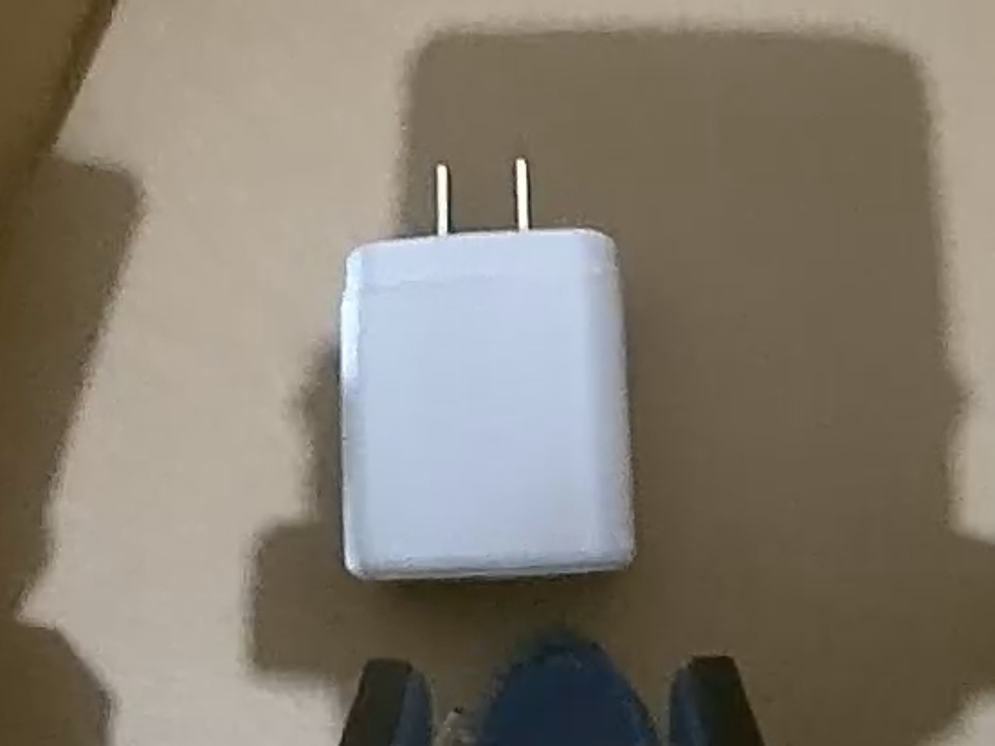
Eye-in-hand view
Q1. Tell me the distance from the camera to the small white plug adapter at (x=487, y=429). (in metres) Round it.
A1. About 0.16 meters from the camera.

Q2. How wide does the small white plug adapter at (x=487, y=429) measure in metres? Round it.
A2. Approximately 0.04 meters.

